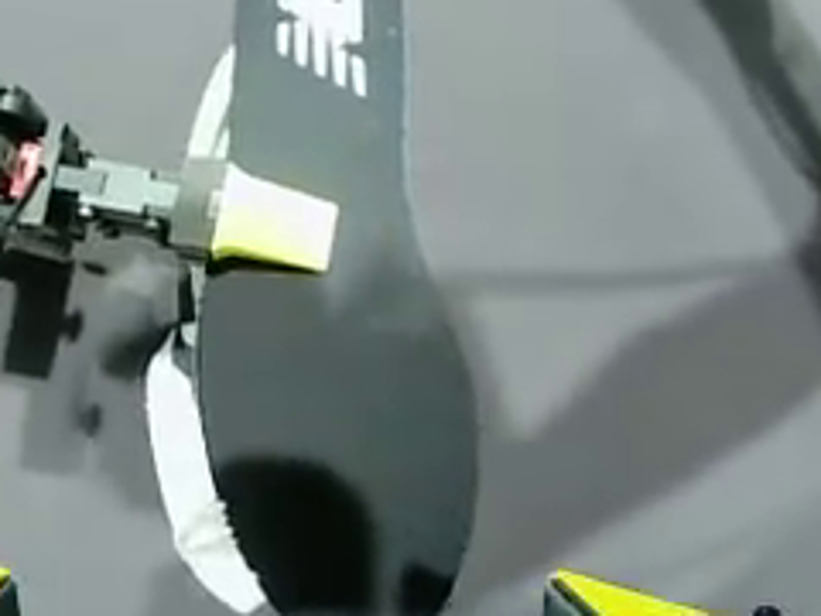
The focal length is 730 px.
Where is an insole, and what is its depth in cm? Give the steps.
Location: (333, 388)
Endpoints: (203, 308), (426, 268)
Size in pixels = √((426 − 203)² + (308 − 268)²) = 227 px
Real size ≈ 7.1 cm
Distance = focal length × real size ÷ size in pixels = 730 × 7.1 ÷ 227 = 22.8 cm
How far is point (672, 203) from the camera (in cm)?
44.8
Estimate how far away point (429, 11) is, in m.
0.441
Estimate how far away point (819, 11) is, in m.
0.493
